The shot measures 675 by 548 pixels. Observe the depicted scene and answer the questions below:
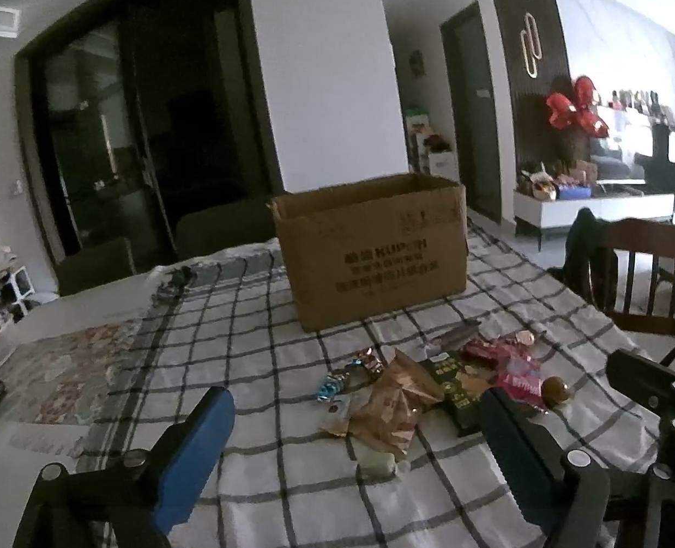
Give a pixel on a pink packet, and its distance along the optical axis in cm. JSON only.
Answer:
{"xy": [518, 381], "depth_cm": 24.0}

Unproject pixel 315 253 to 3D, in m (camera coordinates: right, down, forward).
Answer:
(-0.024, -0.023, 0.378)

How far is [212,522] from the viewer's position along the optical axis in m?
0.194

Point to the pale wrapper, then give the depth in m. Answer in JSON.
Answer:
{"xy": [375, 463], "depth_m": 0.223}

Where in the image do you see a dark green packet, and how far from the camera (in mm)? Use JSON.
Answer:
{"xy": [456, 391], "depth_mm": 258}

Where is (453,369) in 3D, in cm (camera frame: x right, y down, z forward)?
(10.5, 8.6, 28.4)

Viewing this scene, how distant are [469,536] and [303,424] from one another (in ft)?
0.574

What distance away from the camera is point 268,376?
0.356 meters

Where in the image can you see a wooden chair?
(666,277)

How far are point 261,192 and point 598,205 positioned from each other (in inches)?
95.63

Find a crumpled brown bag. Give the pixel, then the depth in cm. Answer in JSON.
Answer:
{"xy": [390, 408], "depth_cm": 24.6}

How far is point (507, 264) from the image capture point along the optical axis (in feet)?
1.617

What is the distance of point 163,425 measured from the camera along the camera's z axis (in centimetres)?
30.1

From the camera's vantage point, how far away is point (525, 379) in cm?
24.1

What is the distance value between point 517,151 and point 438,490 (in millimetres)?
2674

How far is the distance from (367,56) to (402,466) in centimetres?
158.1

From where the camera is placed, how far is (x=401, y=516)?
0.183m

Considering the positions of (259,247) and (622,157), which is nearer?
(259,247)

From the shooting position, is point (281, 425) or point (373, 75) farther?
point (373, 75)

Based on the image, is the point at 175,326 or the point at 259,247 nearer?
the point at 175,326

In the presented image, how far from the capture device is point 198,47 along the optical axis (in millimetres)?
1354

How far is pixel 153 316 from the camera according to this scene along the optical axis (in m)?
0.558

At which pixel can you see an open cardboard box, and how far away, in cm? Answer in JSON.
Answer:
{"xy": [374, 250], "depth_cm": 38.9}
